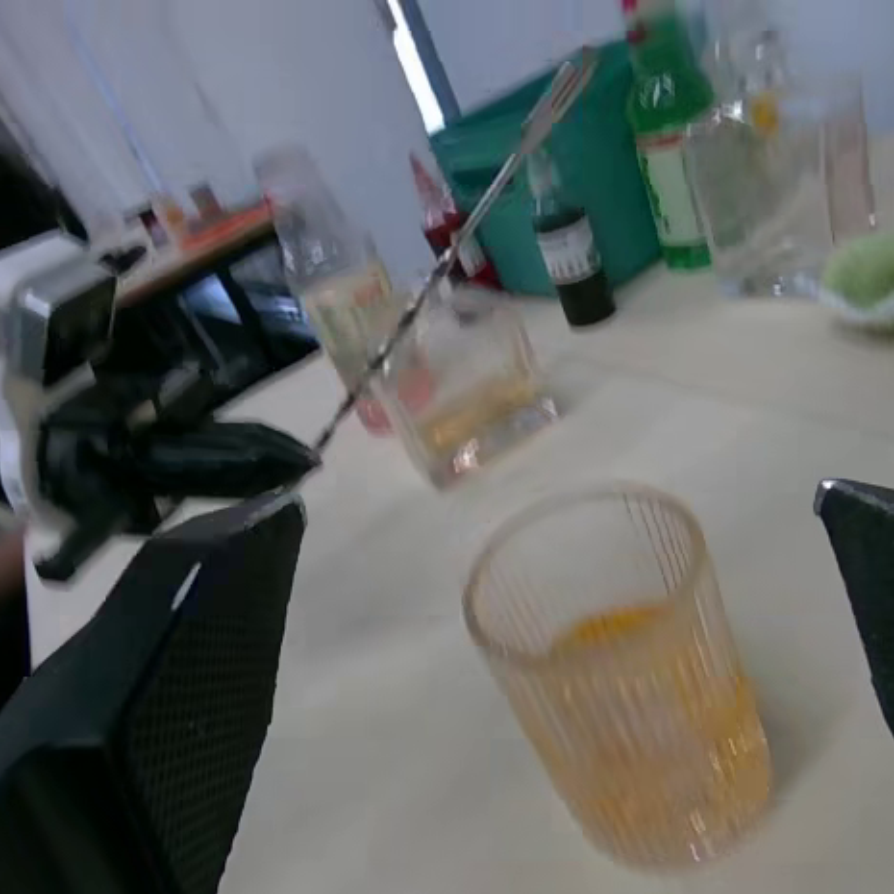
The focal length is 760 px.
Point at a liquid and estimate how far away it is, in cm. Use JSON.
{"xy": [664, 764], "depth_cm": 19.3}
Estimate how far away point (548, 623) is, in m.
0.234
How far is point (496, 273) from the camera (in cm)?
63.6
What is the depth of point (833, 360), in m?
0.401
